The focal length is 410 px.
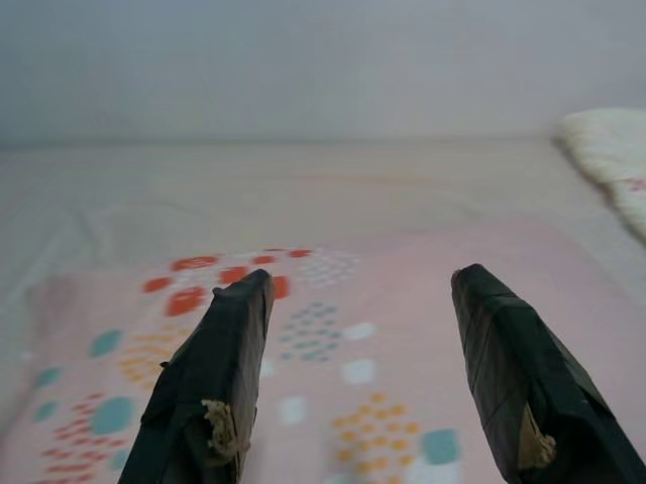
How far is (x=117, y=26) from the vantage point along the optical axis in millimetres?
810

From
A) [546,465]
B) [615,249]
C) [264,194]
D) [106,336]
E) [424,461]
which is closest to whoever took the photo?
[546,465]

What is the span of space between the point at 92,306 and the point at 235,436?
38.5 centimetres

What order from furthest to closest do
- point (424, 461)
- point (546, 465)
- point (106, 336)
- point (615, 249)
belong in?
point (615, 249) → point (106, 336) → point (424, 461) → point (546, 465)

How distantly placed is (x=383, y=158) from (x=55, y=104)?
72.8 centimetres

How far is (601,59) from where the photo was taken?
0.825 metres

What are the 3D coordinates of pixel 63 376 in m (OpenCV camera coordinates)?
(-0.213, 0.113, 0.334)

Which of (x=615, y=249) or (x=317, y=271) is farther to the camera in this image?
(x=615, y=249)

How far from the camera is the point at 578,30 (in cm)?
80.0

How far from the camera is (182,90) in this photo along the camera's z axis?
0.871 metres

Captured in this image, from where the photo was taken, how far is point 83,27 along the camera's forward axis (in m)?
0.814

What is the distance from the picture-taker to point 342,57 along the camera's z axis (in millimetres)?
826

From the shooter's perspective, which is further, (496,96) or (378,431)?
(496,96)

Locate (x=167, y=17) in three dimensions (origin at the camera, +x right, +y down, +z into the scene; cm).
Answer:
(-30.5, -43.3, 79.8)

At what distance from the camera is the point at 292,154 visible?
863 mm

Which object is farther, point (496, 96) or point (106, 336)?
point (496, 96)

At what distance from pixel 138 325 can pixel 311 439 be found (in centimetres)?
18.0

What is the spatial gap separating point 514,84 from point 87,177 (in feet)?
2.959

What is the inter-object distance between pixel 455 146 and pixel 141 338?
0.739m

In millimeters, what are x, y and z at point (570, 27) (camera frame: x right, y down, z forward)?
(484, -413, 797)

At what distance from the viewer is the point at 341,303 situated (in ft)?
1.184

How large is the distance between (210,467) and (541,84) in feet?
3.214

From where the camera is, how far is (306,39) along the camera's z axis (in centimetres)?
81.1
